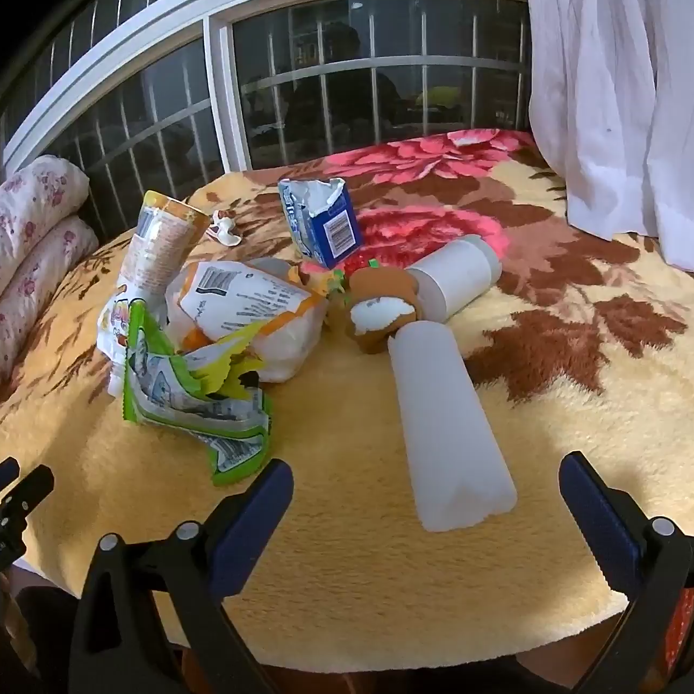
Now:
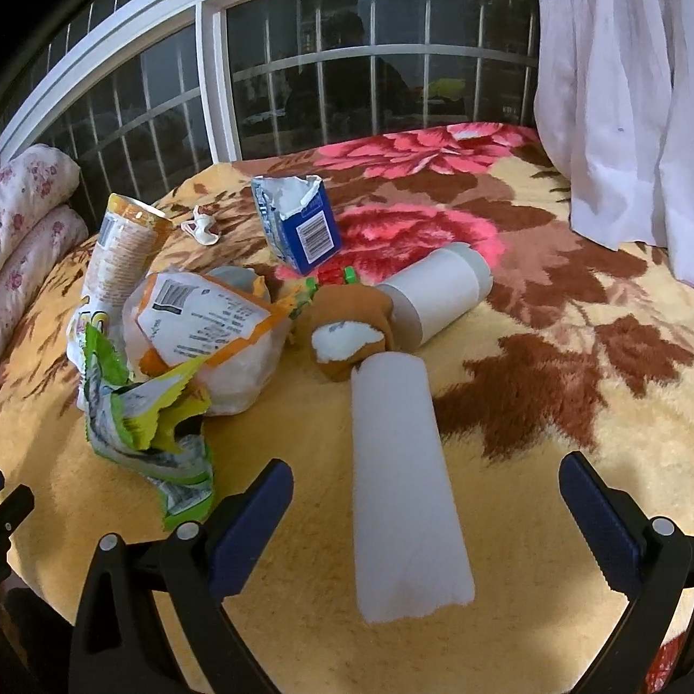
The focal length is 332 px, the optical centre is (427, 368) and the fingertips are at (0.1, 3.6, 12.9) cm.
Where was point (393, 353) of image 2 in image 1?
[425, 322]
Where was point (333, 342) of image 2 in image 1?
[370, 315]
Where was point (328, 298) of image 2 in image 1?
[363, 278]
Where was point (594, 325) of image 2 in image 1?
[593, 302]
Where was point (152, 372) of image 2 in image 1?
[198, 346]
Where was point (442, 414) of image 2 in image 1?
[471, 369]
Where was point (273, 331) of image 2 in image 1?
[315, 308]
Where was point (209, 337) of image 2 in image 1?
[257, 312]
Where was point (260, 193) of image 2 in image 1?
[288, 194]
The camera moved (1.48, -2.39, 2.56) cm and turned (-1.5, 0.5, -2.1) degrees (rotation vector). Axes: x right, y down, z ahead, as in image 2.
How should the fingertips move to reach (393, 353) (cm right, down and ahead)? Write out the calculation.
Same point in image 1: (425, 322)
Lens distortion: small
Without the rotation = (425, 322) rotated by (1.5, -0.5, 2.1) degrees = (424, 313)
Shift in y = 313 − 353 = -40 px
Pixels from centre = 313 − 368 = -55 px
Depth = (focal length × move down − pixels from centre × move ahead) / shift = (332 × (-2.39) − (-55) × 2.56) / (-40) = (-793.48 − (-140.8)) / (-40) = -652.68 / (-40) = 16.3 cm
Right of the camera = (x − centre x) × depth / focal length = (393 − 427) × 16.3 / 332 = -1.7 cm
Down from the camera = (y − centre y) × depth / focal length = (353 − 368) × 16.3 / 332 = -0.7 cm
From the fingertips = (right, down, depth) − fingertips = (-1.7, -0.7, 16.3) − (0.1, 3.6, 12.9) = (-1.8, -4.3, 3.4) cm
Is that point where the fingertips would close? no
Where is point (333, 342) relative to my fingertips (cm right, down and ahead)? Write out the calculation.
Same point in image 1: (370, 315)
Lens distortion: small
Without the rotation = (370, 315) rotated by (1.5, -0.5, 2.1) degrees = (369, 304)
Shift in y = 304 − 342 = -38 px
Pixels from centre = 304 − 368 = -64 px
Depth = (focal length × move down − pixels from centre × move ahead) / shift = (332 × (-2.39) − (-64) × 2.56) / (-38) = (-793.48 − (-163.84)) / (-38) = -629.64 / (-38) = 16.6 cm
Right of the camera ≈ -4.9 cm
Down from the camera ≈ -1.4 cm
From the fingertips = (right, down, depth) − fingertips = (-4.9, -1.4, 16.6) − (0.1, 3.6, 12.9) = (-5.0, -5.0, 3.7) cm
Is that point where the fingertips would close? no
